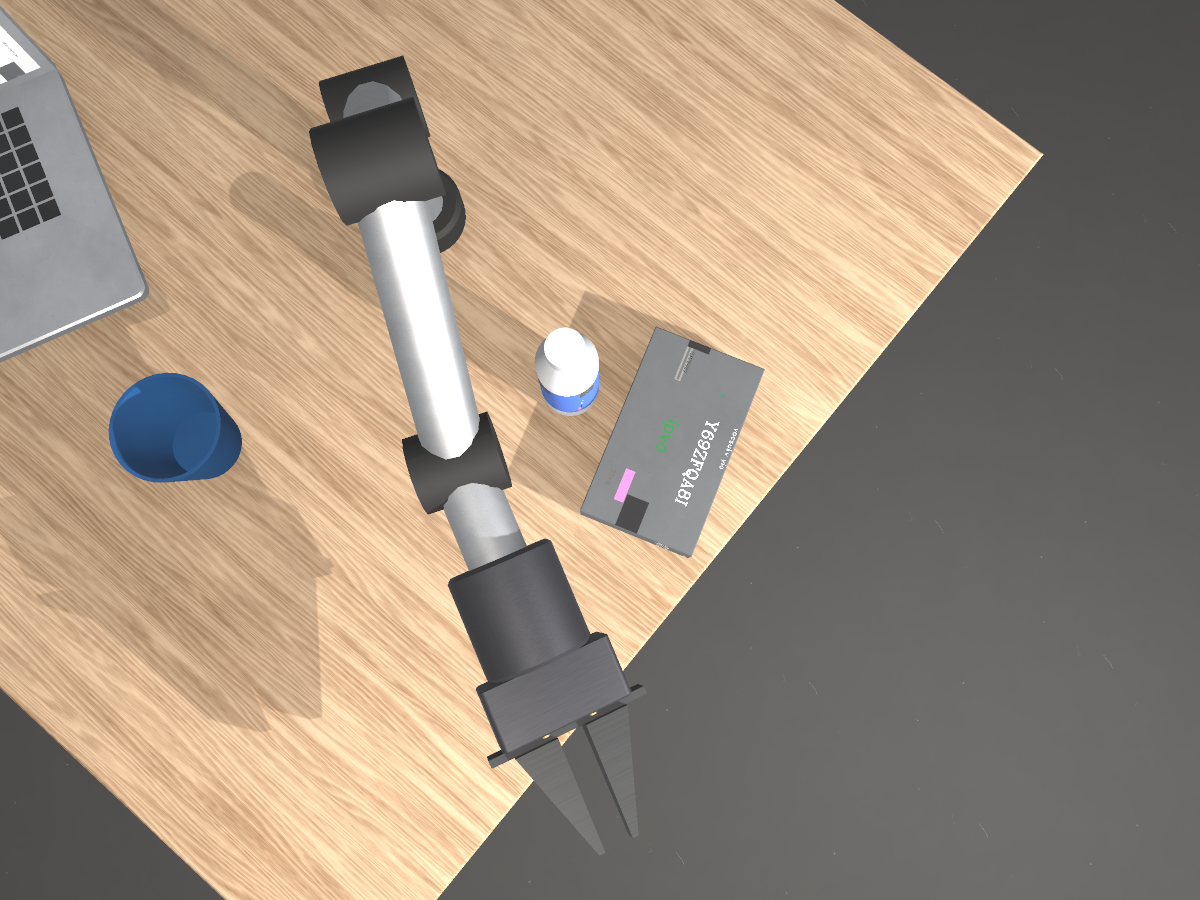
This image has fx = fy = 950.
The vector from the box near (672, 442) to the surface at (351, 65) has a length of 17.9 inches.
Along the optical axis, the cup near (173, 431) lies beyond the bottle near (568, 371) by 4.1 inches.
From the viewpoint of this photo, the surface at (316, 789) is 29.9 inches away.
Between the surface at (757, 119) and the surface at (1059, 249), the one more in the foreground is the surface at (757, 119).
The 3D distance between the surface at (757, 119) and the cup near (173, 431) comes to 22.7 inches.
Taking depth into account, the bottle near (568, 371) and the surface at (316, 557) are 10.8 inches apart.
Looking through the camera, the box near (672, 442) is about 30.2 inches away.
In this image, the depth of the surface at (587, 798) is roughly 55.4 inches.
